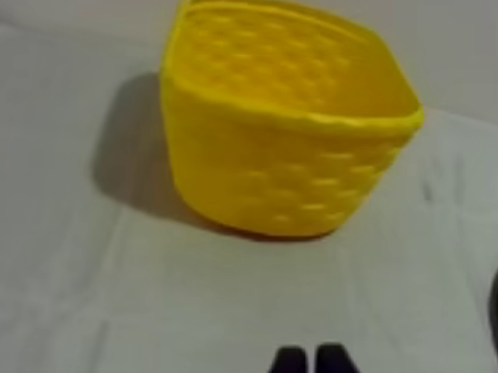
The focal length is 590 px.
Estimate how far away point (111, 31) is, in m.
0.63
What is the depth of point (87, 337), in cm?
33.3
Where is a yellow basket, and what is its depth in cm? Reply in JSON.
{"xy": [293, 112], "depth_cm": 35.8}
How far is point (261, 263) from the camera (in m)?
0.42
